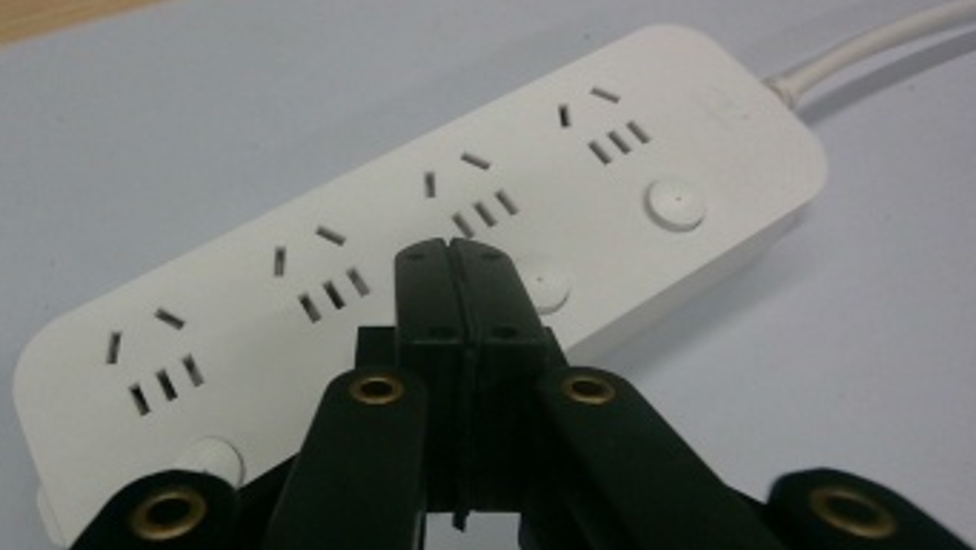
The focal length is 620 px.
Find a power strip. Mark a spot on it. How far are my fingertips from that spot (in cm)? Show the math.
Where the fingertips would meet: pixel (431, 294), depth ≈ 10.8 cm
Power strip: pixel (370, 250), depth ≈ 14.7 cm
Ahead = object depth − fingertip depth = 14.7 − 10.8 = 3.9 cm
Right of the fingertips ≈ -1.3 cm
Down from the fingertips ≈ -1.2 cm
Straight-line distance = √(ahead² + right² + down²) = √(3.9² + (-1.3)² + (-1.2)²) = 4.3 cm
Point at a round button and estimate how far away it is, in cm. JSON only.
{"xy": [548, 282], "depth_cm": 14.2}
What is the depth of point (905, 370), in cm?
17.1
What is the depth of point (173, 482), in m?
0.066
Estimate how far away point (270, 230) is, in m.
0.150
